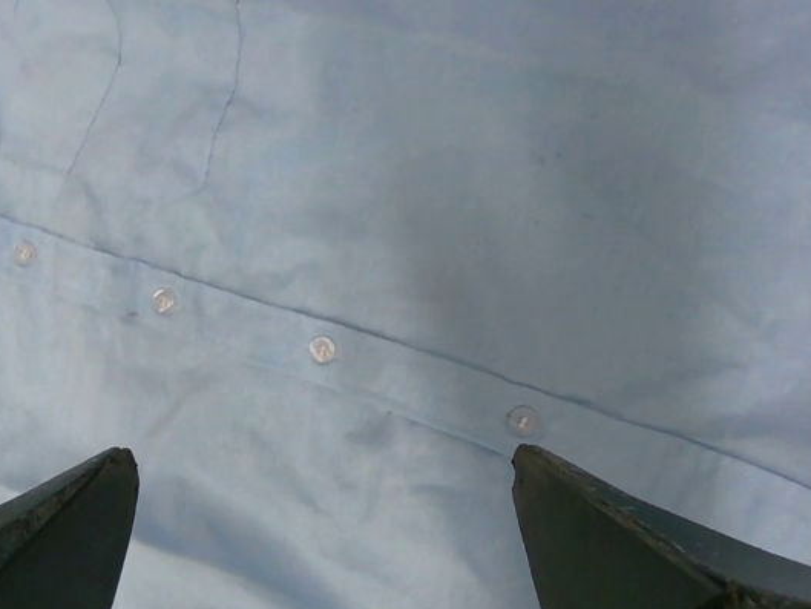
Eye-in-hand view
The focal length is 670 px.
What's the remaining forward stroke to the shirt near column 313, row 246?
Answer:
The shirt near column 313, row 246 is 15.0 centimetres ahead.
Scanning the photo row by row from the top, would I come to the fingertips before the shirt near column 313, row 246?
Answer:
No.
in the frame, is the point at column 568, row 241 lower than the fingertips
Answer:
No.
